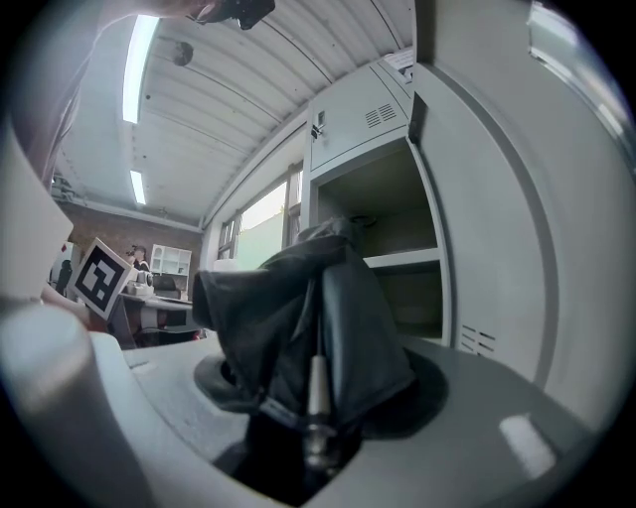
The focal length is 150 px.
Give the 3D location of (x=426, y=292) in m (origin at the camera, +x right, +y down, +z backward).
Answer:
(0.407, 0.147, -0.487)

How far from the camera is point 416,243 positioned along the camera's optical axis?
53.0 centimetres

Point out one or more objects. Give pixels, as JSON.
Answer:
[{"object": "umbrella", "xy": [298, 317]}]

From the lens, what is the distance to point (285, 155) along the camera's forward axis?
1.590 metres

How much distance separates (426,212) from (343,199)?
0.354 metres

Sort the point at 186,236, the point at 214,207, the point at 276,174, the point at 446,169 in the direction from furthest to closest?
1. the point at 186,236
2. the point at 214,207
3. the point at 276,174
4. the point at 446,169

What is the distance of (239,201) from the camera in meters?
2.532

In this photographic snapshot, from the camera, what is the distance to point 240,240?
8.210ft

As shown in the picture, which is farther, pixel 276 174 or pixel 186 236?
pixel 186 236

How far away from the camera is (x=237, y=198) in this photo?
2423mm

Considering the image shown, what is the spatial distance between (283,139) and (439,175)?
6.121ft

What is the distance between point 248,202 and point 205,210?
1.789 metres

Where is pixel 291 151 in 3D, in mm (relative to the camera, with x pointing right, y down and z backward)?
(-321, -1194, -1538)

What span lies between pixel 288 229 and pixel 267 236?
524mm

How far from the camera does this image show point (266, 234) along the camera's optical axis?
1.946 meters

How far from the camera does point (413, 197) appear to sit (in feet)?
1.467

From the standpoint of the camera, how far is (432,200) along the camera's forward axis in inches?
7.07

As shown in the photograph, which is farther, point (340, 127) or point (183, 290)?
point (183, 290)
